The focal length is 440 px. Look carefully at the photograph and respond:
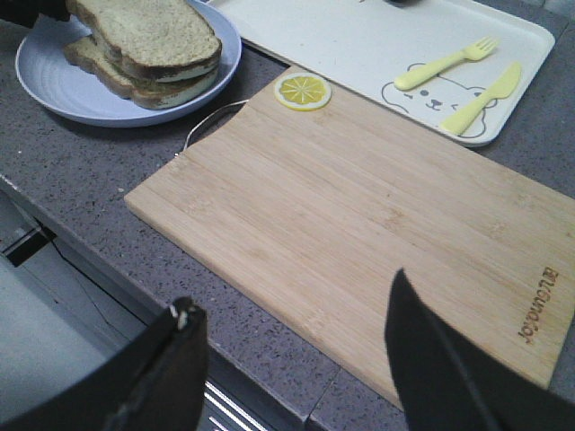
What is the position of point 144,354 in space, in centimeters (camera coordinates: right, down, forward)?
(-2.6, 2.8, 8.4)

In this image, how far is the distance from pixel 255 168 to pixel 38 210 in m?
0.188

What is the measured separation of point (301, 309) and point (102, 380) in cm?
24.5

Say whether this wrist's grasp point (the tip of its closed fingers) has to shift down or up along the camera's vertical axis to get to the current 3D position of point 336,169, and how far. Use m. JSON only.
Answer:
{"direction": "up", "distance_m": 0.064}

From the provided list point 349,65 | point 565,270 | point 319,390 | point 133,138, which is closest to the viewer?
point 319,390

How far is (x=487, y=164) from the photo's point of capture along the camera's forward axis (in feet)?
1.332

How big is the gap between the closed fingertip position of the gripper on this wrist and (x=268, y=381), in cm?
20.1

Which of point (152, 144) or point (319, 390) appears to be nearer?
point (319, 390)

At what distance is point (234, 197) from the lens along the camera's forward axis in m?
0.368

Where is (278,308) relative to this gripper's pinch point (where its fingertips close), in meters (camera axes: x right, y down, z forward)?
(-0.008, 0.042, 0.198)

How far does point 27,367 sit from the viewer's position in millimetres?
1060

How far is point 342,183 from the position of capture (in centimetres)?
38.3

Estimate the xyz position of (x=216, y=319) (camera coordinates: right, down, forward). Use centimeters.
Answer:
(-5.0, 8.3, 32.0)

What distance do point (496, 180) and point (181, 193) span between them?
0.902 ft

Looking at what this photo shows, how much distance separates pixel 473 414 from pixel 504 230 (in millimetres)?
333

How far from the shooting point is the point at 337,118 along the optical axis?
43.4 centimetres

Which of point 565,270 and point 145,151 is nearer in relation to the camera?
point 565,270

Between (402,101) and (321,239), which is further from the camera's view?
(402,101)

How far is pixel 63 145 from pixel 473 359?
422 millimetres

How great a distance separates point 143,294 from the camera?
1.104 feet

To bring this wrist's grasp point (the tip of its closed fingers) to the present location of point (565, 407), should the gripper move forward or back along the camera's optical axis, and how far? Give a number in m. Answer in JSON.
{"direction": "back", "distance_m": 0.052}

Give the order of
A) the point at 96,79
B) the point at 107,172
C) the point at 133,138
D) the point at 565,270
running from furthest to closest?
the point at 96,79, the point at 133,138, the point at 107,172, the point at 565,270

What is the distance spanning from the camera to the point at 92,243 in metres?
0.353

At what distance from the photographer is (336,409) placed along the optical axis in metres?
0.288

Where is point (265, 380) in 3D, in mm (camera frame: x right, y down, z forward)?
(-13, 117, 298)

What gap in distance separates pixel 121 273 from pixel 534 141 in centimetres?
41.2

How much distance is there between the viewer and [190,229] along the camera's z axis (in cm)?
34.8
